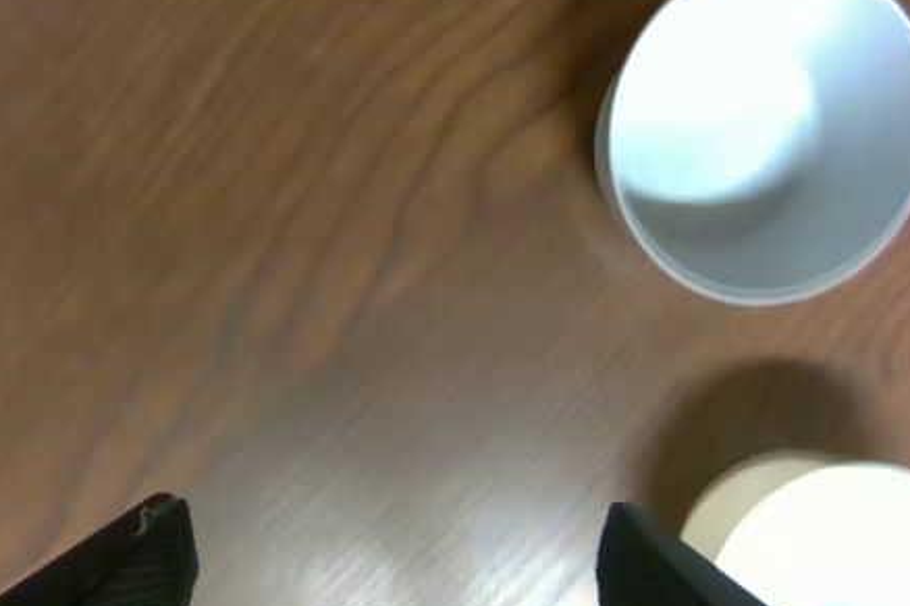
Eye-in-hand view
- jaw alignment to the cup located at [769, 127]: right by 6.3 inches / up by 0.9 inches
- the cup located at [769, 127] z distance from camera: 11.0 inches
